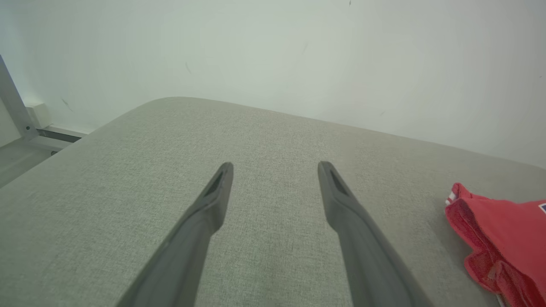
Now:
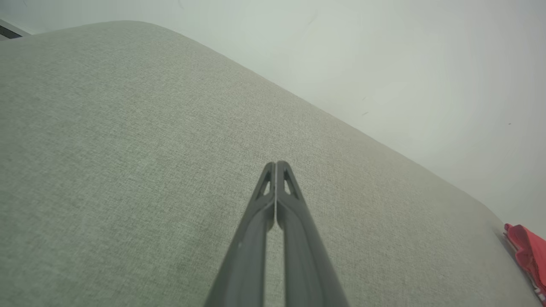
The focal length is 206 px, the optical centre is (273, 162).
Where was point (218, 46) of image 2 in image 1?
[229, 96]
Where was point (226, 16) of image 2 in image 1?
[230, 70]
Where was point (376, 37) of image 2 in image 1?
[368, 42]
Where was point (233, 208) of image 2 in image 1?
[278, 239]
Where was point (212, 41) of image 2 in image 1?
[223, 94]
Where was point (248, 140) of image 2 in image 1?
[276, 174]
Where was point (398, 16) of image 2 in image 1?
[383, 17]
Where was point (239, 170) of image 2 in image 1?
[275, 204]
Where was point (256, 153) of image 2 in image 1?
[286, 184]
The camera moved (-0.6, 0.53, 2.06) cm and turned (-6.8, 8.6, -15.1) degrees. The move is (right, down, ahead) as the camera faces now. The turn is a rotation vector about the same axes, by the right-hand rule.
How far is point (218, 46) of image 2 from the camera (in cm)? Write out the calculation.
Match in image 1: (229, 96)
Lens distortion: small
With the camera's turn undone = (229, 96) rotated by (6.8, -8.6, 15.1) degrees = (217, 50)
Parallax in y = 50 - 46 = 4 px, too small to triangulate
Estimated depth ~ 54.6 cm
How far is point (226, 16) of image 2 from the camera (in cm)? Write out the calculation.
Match in image 1: (230, 70)
Lens distortion: small
With the camera's turn undone = (230, 70) rotated by (6.8, -8.6, 15.1) degrees = (225, 22)
Parallax in y = 22 - 16 = 6 px, too small to triangulate
Estimated depth ~ 50.2 cm
